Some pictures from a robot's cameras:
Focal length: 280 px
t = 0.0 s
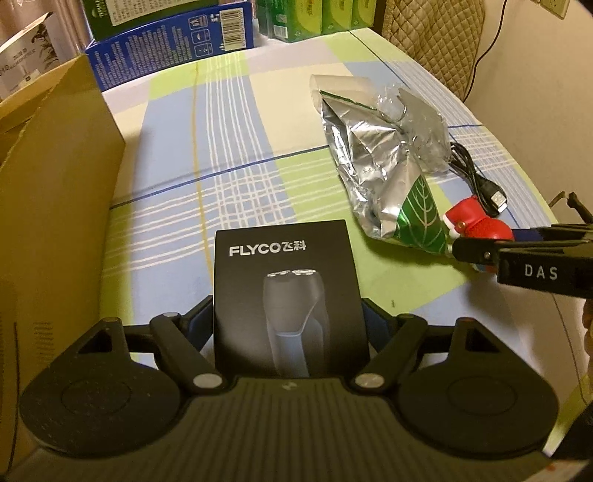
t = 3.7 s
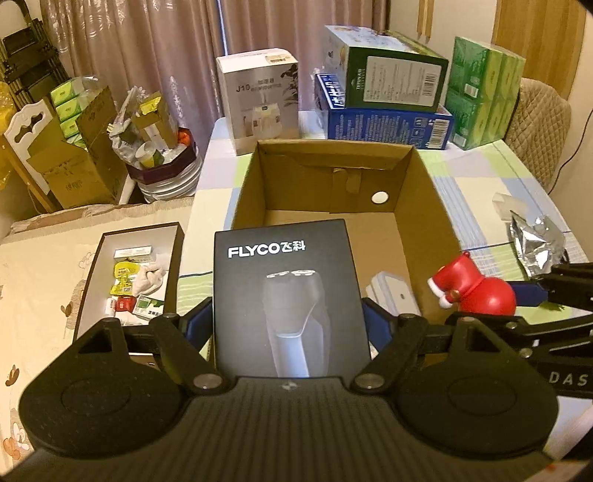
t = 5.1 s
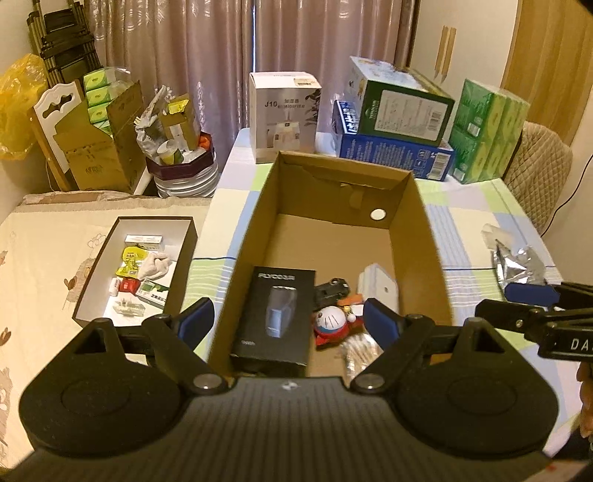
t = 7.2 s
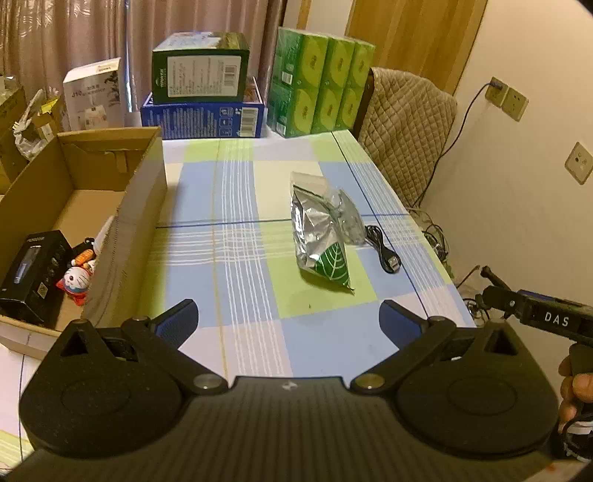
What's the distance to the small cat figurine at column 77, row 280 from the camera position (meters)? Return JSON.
{"result_m": 0.269}
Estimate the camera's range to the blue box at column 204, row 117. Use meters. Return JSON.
{"result_m": 0.550}
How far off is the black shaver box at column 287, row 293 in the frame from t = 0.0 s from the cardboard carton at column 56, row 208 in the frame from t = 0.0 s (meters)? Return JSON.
{"result_m": 0.167}
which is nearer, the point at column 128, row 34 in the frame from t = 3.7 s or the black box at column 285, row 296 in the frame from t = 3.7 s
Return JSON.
{"result": "black box at column 285, row 296 in the frame from t = 3.7 s"}
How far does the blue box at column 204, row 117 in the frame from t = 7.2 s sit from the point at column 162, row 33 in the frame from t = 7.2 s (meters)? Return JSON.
{"result_m": 1.075}
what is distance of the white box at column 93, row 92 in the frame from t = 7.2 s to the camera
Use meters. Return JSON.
{"result_m": 0.426}
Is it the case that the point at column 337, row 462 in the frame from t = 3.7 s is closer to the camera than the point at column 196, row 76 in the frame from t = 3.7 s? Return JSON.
{"result": true}
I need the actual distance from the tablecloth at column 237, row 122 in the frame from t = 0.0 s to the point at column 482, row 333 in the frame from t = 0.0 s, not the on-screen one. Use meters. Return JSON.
{"result_m": 0.289}
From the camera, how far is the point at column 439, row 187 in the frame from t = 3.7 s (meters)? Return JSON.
{"result_m": 0.463}
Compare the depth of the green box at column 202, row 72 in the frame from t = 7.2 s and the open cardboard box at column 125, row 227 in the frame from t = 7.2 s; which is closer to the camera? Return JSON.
{"result": "open cardboard box"}
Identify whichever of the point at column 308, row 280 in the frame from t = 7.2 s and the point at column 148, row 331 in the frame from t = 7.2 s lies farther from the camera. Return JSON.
{"result": "point at column 308, row 280 in the frame from t = 7.2 s"}
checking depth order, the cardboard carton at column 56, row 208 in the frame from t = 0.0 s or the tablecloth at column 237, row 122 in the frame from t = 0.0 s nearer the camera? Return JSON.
{"result": "cardboard carton"}
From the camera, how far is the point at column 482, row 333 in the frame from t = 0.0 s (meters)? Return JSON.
{"result_m": 0.072}
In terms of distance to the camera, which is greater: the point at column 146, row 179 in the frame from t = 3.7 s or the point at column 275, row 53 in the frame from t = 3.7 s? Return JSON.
{"result": "point at column 146, row 179 in the frame from t = 3.7 s"}
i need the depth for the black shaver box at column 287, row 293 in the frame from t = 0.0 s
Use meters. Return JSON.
{"result_m": 0.138}
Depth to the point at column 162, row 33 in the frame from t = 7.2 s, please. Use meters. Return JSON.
{"result_m": 1.061}
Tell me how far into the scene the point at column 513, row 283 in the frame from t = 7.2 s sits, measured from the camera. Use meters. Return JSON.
{"result_m": 0.675}
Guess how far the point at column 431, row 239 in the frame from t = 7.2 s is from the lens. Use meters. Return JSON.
{"result_m": 0.923}
